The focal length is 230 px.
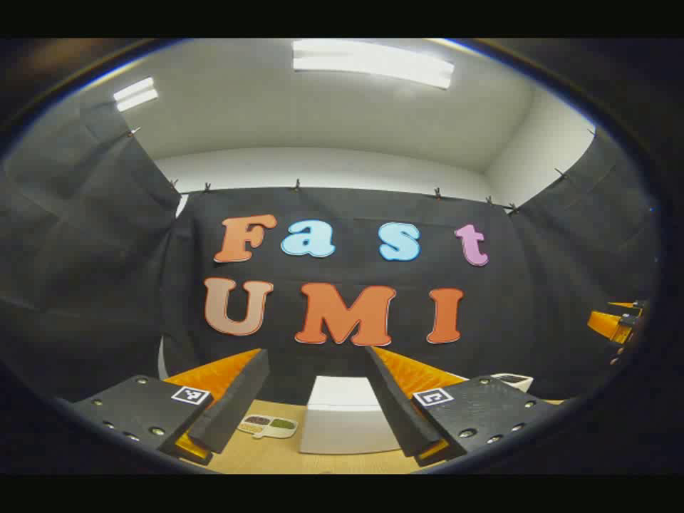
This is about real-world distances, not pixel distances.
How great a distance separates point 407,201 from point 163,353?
58.30 inches

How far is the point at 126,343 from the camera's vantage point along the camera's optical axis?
21.30 inches

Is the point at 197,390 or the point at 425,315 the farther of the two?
the point at 425,315

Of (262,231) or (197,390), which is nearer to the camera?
(197,390)

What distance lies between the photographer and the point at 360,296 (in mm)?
877

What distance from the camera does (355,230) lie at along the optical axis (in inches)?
41.21

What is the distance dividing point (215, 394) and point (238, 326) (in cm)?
88.6

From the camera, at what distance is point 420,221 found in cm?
103.1

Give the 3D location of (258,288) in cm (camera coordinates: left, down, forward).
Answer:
(35.4, 15.8, 91.2)

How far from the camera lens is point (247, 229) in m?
1.064

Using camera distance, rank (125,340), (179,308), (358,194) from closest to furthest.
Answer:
1. (125,340)
2. (179,308)
3. (358,194)

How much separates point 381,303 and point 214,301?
724 mm

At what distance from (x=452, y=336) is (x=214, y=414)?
0.869 metres

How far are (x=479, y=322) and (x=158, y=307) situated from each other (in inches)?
55.80

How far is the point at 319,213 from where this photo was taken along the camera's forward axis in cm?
111.5

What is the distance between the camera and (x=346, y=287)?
90.2 cm

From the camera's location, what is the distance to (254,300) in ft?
2.908

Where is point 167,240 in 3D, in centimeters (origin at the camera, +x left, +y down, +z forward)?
(93.1, -10.6, 95.8)

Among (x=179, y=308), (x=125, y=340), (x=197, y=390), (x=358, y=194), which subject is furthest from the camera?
(x=358, y=194)

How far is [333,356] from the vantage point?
0.768 m

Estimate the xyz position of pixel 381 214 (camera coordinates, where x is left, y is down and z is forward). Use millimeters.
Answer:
(-197, -229, 1085)

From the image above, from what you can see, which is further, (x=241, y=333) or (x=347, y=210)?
(x=347, y=210)

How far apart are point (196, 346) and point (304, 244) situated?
2.454ft
